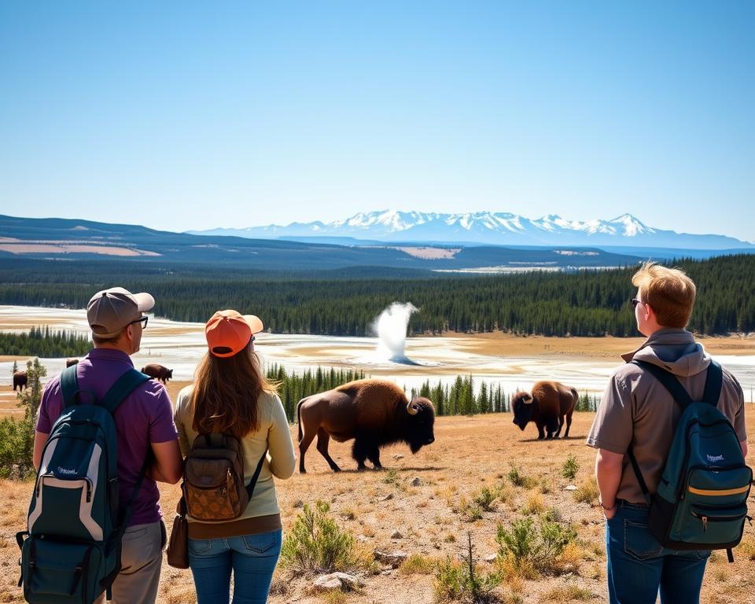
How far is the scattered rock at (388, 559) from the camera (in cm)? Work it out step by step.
Edges: (372, 554), (407, 558)
True span ≈ 34.7 cm
Span in pixels = sqrt((407 - 372)^2 + (558 - 554)^2) = 35 px
Focal length ≈ 740 px
Depth = focal length * true span / span in pixels = 740 * 34.7 / 35 = 733.7 cm
